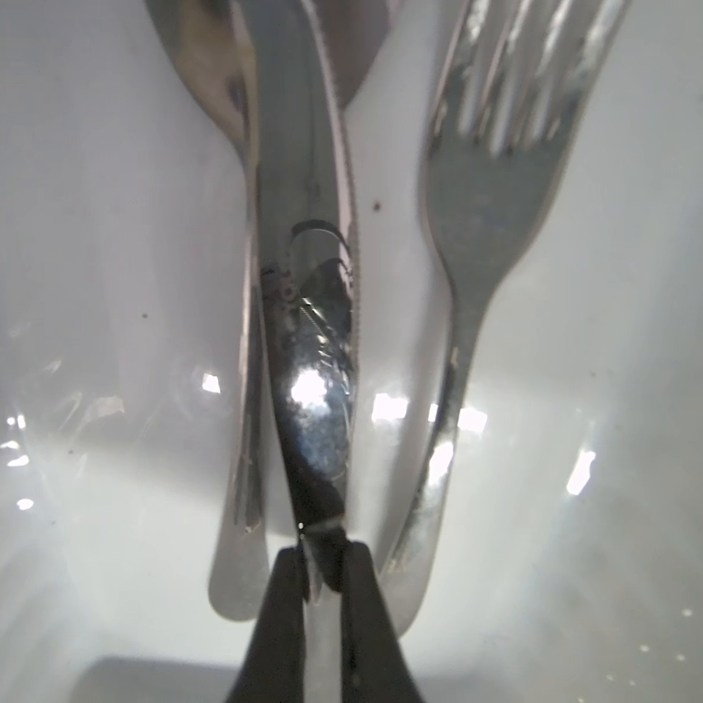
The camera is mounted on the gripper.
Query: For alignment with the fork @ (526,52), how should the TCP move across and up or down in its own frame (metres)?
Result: Right by 0.033 m, up by 0.098 m
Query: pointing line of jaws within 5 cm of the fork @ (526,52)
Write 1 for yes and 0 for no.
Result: 0
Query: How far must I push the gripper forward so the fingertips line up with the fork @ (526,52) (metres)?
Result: Around 0.009 m
